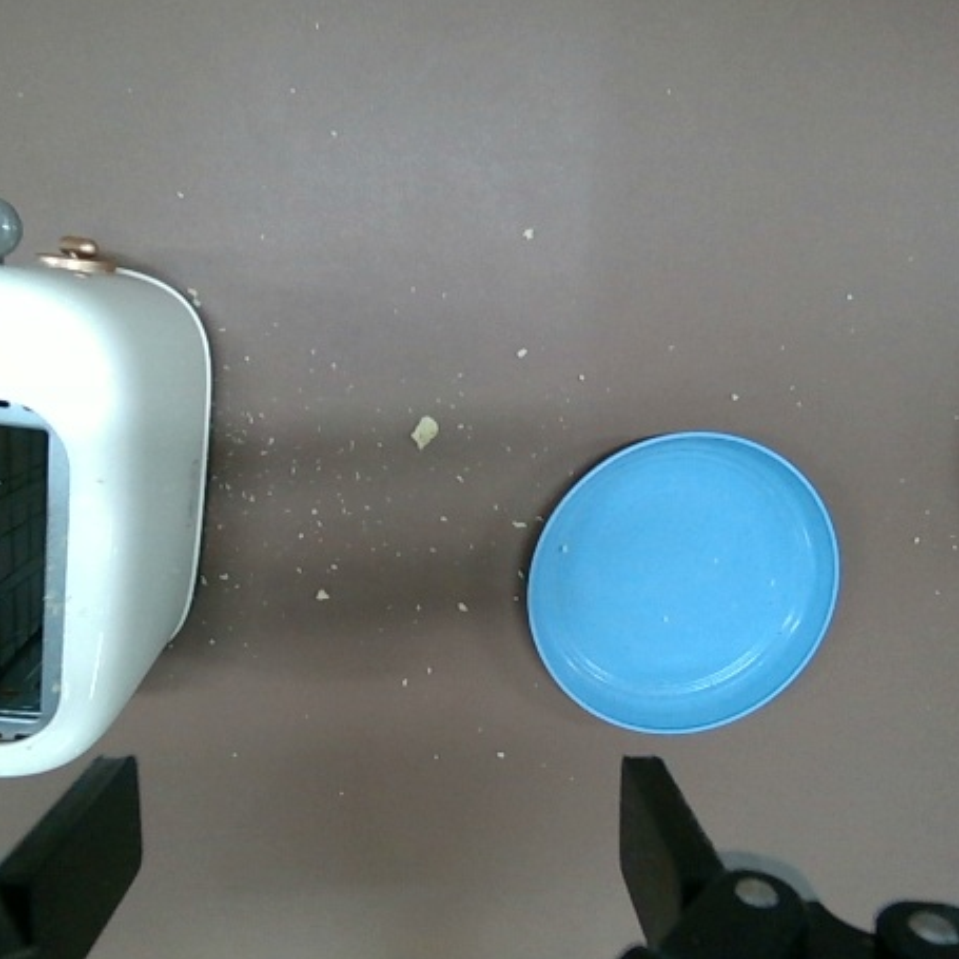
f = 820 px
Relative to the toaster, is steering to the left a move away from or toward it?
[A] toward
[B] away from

A

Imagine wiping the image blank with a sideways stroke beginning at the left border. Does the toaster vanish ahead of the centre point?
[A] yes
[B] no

A

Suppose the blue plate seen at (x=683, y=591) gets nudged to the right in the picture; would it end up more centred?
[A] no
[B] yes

A

